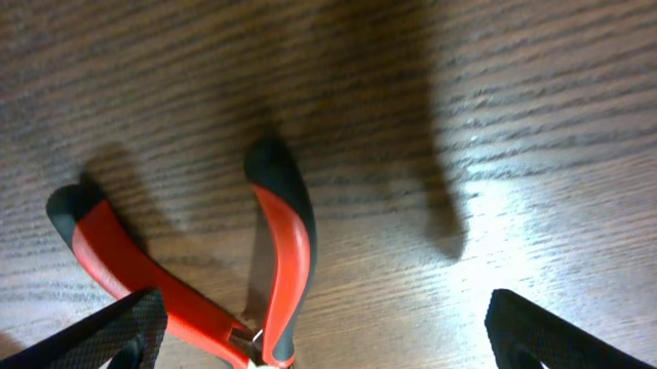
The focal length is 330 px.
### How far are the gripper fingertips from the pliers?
0.061 metres

